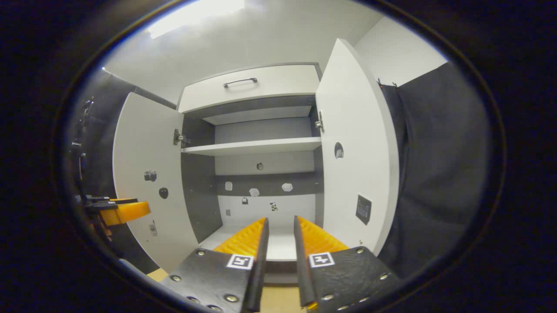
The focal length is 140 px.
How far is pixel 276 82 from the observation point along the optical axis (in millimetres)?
272

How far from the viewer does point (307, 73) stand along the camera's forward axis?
0.270m

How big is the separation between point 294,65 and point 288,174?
37.7cm

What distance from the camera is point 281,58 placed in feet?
2.167

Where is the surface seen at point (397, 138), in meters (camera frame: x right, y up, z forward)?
(0.715, 0.147, 0.606)

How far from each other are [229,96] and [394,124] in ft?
2.939

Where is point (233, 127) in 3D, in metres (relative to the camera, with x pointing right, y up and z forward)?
(-0.161, 0.129, 0.457)

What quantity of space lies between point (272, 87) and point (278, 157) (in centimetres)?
26.1

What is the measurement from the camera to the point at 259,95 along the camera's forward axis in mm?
273

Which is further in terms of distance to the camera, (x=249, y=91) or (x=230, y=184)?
(x=230, y=184)

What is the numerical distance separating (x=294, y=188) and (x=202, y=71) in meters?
1.008

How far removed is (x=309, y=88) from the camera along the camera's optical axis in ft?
0.866

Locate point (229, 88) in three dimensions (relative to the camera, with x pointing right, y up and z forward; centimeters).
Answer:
(-12.0, 19.5, 28.1)

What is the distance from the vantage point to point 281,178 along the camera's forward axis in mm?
461

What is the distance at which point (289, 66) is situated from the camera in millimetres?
275

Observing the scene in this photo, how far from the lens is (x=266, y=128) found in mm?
456

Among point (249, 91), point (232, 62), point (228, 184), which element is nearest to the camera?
point (249, 91)

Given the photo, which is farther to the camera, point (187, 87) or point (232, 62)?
point (232, 62)

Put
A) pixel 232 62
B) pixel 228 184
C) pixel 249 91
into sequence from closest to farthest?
pixel 249 91, pixel 228 184, pixel 232 62

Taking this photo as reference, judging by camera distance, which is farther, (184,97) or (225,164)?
(225,164)

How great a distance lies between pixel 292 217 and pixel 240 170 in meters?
0.262

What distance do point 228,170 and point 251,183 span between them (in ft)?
0.311

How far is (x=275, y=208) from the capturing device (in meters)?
0.458
